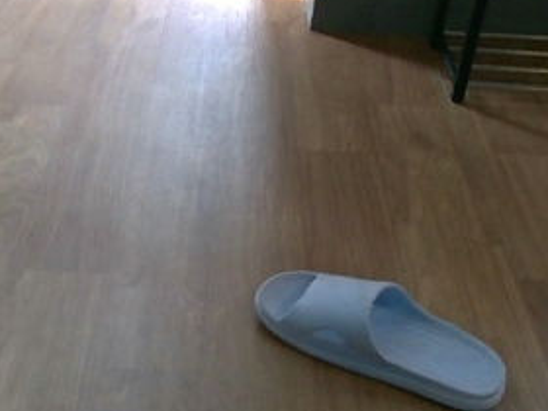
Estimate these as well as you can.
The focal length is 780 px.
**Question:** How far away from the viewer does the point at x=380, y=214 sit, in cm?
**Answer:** 93.6 centimeters

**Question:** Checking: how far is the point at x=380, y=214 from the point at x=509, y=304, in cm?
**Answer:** 18.1 centimeters

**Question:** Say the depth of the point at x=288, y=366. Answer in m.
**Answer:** 0.747 meters

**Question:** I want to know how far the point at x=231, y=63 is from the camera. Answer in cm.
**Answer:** 125.1 centimeters

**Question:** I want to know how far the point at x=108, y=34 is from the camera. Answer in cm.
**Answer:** 132.3 centimeters

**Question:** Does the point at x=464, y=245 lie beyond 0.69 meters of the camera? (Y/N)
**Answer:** Y

